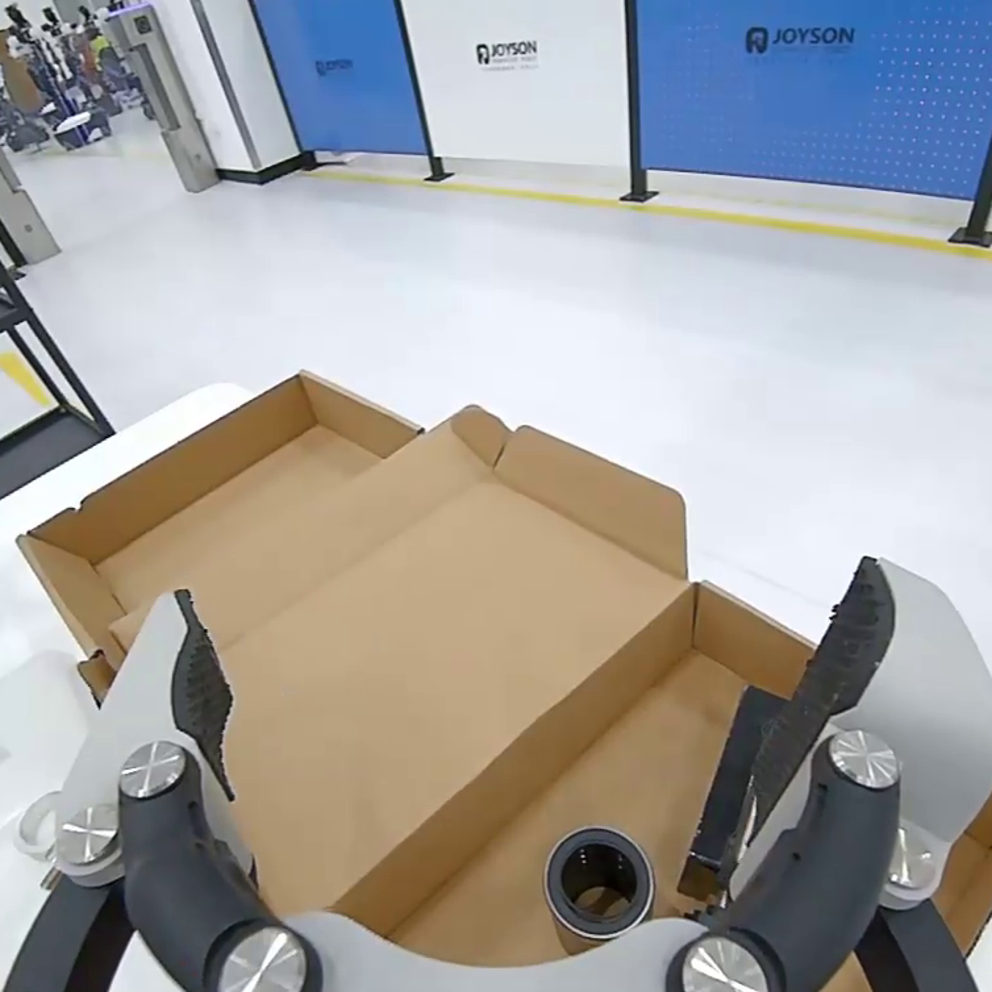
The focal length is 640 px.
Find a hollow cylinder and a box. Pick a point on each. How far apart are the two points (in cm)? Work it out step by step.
Hollow cylinder: pixel (595, 880), depth ≈ 32.3 cm
Box: pixel (397, 650), depth ≈ 41.0 cm
Offset across the image ≈ 15.8 cm
Depth offset = 41.0 − 32.3 = 8.7 cm
Distance = √(offset across the image² + depth offset²) = √(15.8² + 8.7²) = 18.0 cm
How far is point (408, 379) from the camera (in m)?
2.090
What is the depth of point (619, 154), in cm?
261.2
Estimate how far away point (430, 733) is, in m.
0.361
